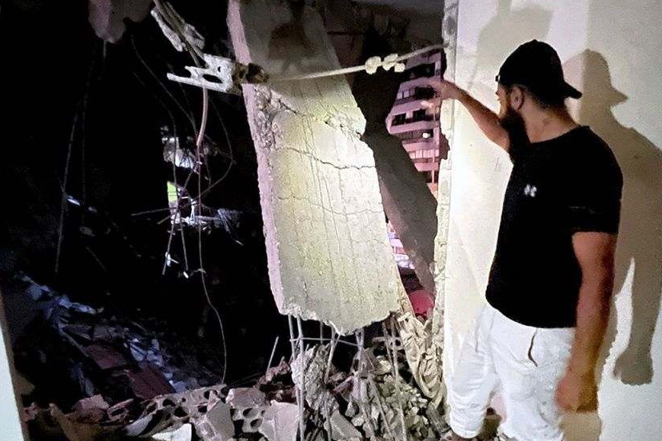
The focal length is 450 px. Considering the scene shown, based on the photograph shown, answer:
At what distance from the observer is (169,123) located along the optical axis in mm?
3913

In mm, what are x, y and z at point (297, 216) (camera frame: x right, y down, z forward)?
(-125, -12, 1781)

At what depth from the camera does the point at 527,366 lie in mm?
1258

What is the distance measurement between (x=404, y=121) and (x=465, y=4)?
2030mm

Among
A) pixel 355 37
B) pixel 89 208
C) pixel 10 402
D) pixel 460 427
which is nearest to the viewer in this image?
pixel 10 402

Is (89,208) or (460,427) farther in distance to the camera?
(89,208)

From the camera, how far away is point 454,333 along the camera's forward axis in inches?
77.3

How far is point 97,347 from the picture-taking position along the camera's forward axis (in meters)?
4.06

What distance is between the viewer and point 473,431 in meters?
1.67

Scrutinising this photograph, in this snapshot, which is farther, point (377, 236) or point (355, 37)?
point (355, 37)

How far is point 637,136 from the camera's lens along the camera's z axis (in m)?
1.31

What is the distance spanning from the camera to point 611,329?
1.43 meters

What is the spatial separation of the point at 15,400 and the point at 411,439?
151 cm

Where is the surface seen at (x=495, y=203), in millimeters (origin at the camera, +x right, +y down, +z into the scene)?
(636, -63, 1703)

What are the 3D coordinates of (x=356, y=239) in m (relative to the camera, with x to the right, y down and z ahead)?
(0.12, 0.08, 1.90)

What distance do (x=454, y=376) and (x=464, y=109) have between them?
1034 millimetres

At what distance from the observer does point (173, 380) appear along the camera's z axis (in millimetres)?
4001

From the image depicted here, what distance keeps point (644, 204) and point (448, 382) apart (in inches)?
45.8

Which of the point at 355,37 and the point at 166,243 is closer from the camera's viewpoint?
the point at 355,37

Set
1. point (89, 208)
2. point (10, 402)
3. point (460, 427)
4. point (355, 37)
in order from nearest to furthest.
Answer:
1. point (10, 402)
2. point (460, 427)
3. point (355, 37)
4. point (89, 208)

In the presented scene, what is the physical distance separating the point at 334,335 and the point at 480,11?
1467 millimetres

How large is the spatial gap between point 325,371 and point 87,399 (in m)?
1.50

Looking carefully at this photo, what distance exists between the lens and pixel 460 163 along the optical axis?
6.06ft
